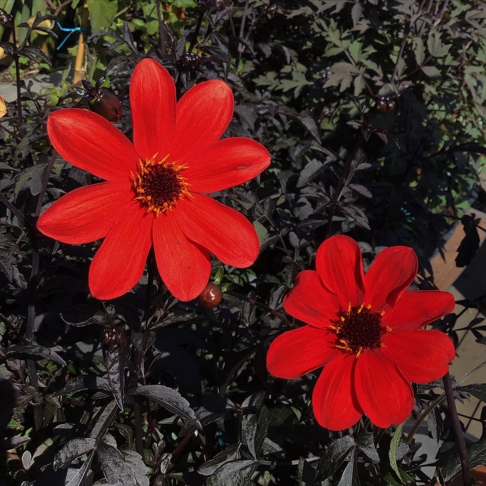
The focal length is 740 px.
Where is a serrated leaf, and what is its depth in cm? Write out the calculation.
Position in the image: (168, 401)
Opposite edges: (140, 385), (201, 427)
Size in pixels = sqrt((201 - 140)^2 + (427 - 385)^2) = 74 px
True size: about 3.2 cm
Distance = focal length * true size / size in pixels = 740 * 3.2 / 74 = 32.0 cm
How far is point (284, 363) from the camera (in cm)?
32.7
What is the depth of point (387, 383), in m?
0.325
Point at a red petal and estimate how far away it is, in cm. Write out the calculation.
Position in the image: (153, 108)
Opposite edges: (150, 59), (154, 154)
Size in pixels = sqrt((154 - 150)^2 + (154 - 59)^2) = 95 px
True size: about 4.1 cm
Distance = focal length * true size / size in pixels = 740 * 4.1 / 95 = 31.9 cm
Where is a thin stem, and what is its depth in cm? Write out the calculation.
Position in the image: (33, 290)
Opposite edges: (35, 429), (53, 152)
Size in pixels = sqrt((53 - 35)^2 + (429 - 152)^2) = 278 px
True size: about 12.7 cm
Distance = focal length * true size / size in pixels = 740 * 12.7 / 278 = 33.8 cm
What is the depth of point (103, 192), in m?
0.316
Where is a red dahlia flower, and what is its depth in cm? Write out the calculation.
Position in the image: (156, 185)
Opposite edges: (124, 292), (169, 75)
Size in pixels = sqrt((169 - 124)^2 + (292 - 75)^2) = 222 px
True size: about 9.6 cm
Distance = focal length * true size / size in pixels = 740 * 9.6 / 222 = 32.0 cm
